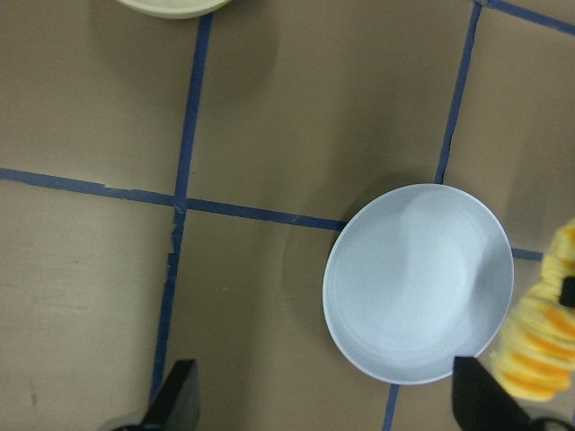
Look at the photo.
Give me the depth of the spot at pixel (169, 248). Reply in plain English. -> Measured from the camera, the spot at pixel (169, 248) is 37.4 cm away.
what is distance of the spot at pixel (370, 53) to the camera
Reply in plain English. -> Relative to the camera, the spot at pixel (370, 53) sits at a depth of 38.8 cm.
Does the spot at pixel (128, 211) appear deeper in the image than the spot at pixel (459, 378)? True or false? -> true
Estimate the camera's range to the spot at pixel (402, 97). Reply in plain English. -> The camera is separated from the spot at pixel (402, 97) by 40.1 cm.
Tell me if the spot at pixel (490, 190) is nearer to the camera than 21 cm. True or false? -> false
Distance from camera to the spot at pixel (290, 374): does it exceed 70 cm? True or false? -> false
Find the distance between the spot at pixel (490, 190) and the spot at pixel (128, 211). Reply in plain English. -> The distance of the spot at pixel (490, 190) from the spot at pixel (128, 211) is about 35.7 cm.
